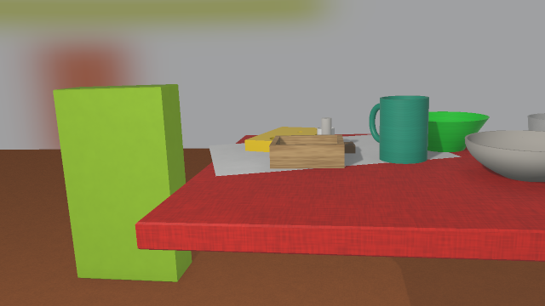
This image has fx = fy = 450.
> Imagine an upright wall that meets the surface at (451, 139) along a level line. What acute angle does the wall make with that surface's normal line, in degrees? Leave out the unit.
57
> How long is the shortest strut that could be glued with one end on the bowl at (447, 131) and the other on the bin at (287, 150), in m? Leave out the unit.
0.11
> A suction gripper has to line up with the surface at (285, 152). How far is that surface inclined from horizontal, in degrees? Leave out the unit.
90
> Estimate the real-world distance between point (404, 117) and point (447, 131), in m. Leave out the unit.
0.10
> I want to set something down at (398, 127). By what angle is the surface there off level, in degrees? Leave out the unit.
90
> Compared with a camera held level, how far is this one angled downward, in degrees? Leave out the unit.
12
